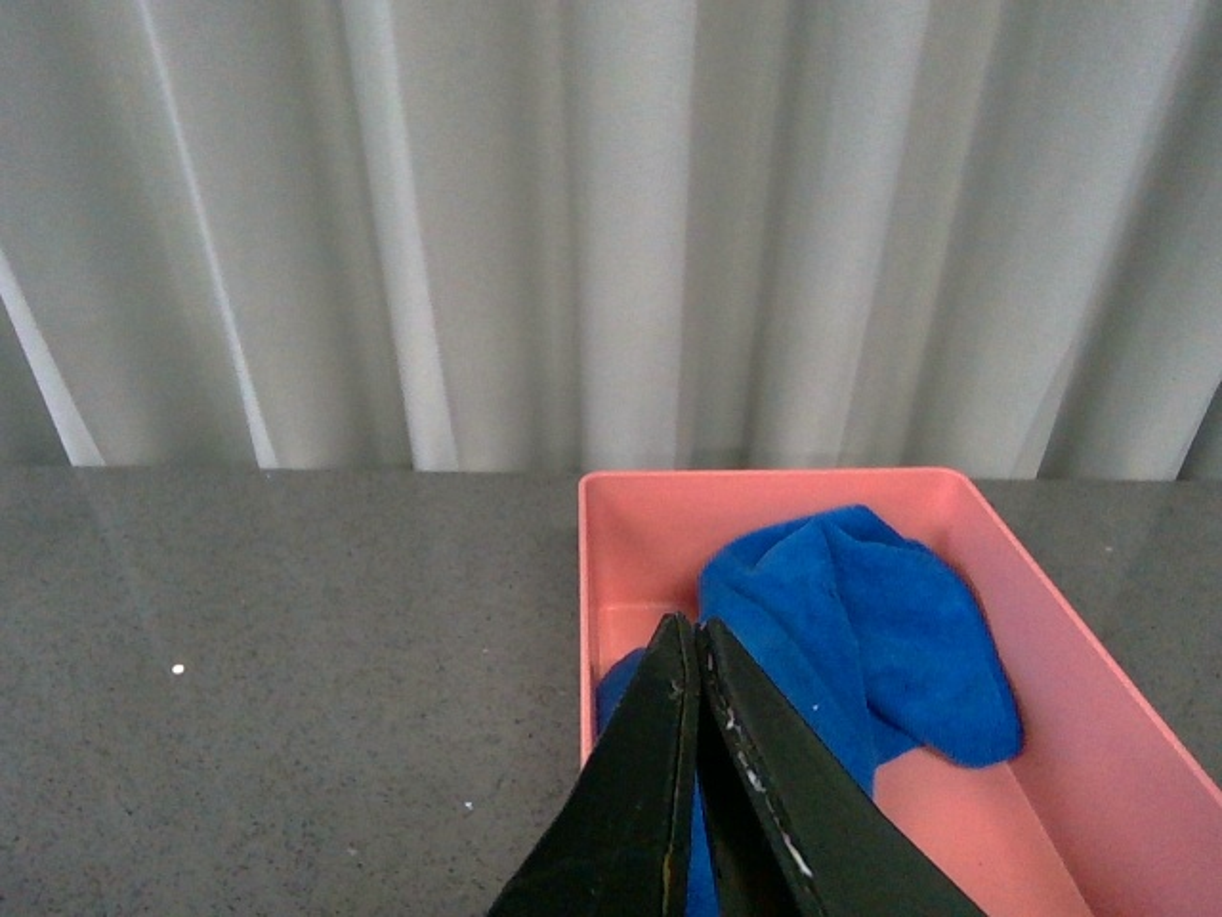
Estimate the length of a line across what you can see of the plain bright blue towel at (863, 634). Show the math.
Actual span ≈ 17.8 cm
Edges: (762, 529), (988, 763)
Apparent span = √((988 − 762)² + (763 − 529)²) = 325 px
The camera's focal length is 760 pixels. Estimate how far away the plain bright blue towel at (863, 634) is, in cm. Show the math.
Depth = focal length × actual span ÷ apparent span = 760 × 17.8 ÷ 325 = 41.6 cm
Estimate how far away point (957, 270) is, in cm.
61.7
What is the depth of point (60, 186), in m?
0.551
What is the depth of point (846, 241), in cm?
55.4
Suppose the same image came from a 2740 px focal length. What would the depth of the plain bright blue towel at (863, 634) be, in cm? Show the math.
Depth = focal length × actual span ÷ apparent span = 2740 × 17.8 ÷ 325 = 150.1 cm
